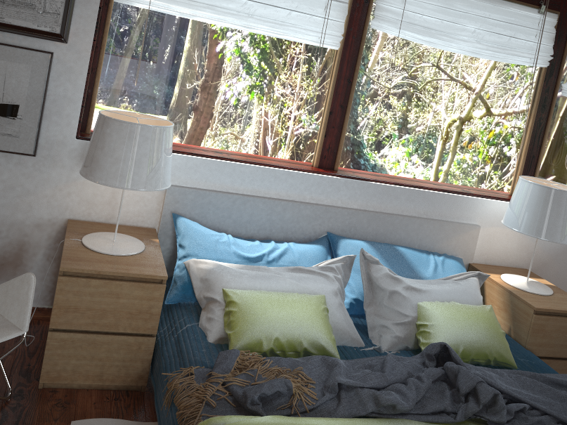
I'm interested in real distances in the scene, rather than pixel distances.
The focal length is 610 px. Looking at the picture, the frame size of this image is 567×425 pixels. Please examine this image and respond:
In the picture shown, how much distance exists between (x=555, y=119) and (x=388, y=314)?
1.85 m

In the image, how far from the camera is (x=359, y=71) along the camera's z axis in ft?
11.2

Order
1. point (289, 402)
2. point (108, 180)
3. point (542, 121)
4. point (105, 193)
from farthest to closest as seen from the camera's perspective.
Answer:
point (542, 121) > point (105, 193) > point (108, 180) > point (289, 402)

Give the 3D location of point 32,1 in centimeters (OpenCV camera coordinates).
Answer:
(-115, -96, 267)

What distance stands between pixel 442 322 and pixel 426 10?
5.60ft

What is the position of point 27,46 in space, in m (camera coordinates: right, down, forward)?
(-1.19, -0.76, 2.76)

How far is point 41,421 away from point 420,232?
2.15 m

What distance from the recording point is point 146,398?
271 centimetres

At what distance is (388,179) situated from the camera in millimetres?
3585

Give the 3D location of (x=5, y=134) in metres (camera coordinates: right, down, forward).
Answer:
(-1.29, -0.36, 2.82)

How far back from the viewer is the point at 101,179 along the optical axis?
257 cm

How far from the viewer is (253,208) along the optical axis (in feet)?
10.7

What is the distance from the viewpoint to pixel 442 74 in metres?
3.55

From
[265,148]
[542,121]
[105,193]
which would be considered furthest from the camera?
[542,121]

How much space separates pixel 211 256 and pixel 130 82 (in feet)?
3.20

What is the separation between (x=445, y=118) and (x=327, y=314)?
154 centimetres

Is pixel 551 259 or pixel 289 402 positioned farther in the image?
pixel 551 259

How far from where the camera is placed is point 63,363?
102 inches

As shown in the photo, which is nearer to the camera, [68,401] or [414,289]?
[68,401]

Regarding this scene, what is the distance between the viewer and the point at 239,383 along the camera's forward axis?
2.27 metres

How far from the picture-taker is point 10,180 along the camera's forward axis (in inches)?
115

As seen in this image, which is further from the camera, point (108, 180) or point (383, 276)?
point (383, 276)

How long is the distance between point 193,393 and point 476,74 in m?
2.47
